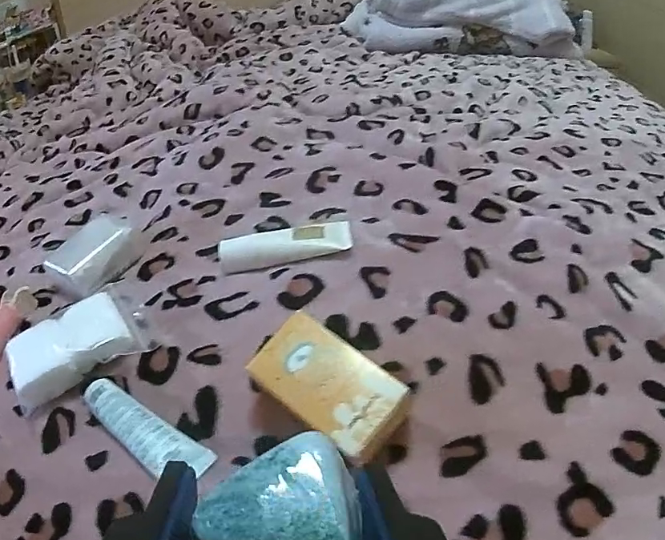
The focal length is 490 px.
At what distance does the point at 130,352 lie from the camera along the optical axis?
0.329 m

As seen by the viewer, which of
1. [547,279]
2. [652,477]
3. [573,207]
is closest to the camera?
[652,477]

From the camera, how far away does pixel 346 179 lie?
50.2cm

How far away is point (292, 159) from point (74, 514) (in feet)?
1.399

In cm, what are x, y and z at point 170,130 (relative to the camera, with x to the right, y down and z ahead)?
(-23.5, -21.4, 69.1)

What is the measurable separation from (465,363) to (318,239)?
153mm

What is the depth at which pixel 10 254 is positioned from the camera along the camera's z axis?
0.472m

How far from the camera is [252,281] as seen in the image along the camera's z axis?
378 millimetres

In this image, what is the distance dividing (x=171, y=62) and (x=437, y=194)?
0.795 metres

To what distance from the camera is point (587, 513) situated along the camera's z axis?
21.7cm

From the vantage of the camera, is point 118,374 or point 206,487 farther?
point 118,374

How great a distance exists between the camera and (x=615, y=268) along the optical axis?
362 mm

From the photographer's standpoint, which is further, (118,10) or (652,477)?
(118,10)

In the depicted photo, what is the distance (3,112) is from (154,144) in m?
1.296

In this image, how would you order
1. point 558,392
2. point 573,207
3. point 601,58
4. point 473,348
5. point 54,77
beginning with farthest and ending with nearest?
point 601,58, point 54,77, point 573,207, point 473,348, point 558,392

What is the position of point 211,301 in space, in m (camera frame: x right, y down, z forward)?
(-0.092, 0.023, 0.366)

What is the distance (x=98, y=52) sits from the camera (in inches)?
41.18

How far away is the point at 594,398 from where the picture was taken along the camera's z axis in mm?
275

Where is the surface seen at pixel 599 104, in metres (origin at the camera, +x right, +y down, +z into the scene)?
(0.453, -0.291, 0.713)

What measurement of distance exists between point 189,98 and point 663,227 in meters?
0.673

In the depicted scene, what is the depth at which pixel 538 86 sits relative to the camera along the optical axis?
30.77 inches

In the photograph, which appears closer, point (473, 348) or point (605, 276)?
point (473, 348)

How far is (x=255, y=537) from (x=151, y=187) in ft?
1.722
